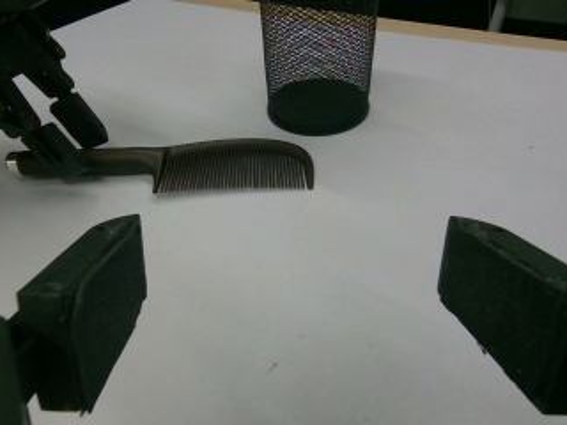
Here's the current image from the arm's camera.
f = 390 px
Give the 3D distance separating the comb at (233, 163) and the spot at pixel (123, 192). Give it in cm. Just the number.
7.9
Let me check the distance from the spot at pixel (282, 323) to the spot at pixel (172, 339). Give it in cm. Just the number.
5.4
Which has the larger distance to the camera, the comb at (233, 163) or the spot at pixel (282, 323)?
comb at (233, 163)
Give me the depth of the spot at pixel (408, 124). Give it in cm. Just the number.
30.0
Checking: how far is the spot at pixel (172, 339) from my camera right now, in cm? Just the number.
18.3
